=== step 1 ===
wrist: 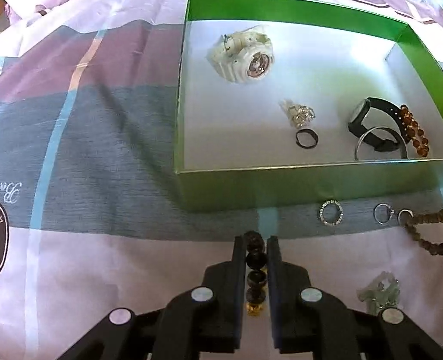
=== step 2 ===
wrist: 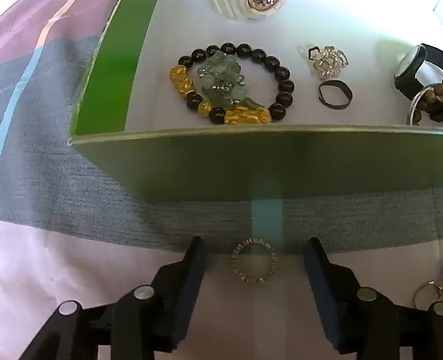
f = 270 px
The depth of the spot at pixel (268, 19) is 171 millimeters.
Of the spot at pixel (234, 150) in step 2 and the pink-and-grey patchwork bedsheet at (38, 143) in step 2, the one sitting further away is the pink-and-grey patchwork bedsheet at (38, 143) in step 2.
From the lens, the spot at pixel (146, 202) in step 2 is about 133 millimeters away.
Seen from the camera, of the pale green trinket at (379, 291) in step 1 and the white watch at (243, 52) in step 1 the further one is the white watch.
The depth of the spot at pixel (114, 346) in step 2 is 58 millimeters.
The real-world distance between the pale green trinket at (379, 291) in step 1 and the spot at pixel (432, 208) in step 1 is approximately 112 millimeters.
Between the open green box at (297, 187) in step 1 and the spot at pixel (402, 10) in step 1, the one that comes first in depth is the open green box at (297, 187) in step 1.
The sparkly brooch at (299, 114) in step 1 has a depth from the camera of 234 millimeters.
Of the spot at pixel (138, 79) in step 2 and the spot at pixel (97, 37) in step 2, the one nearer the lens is the spot at pixel (138, 79) in step 2.
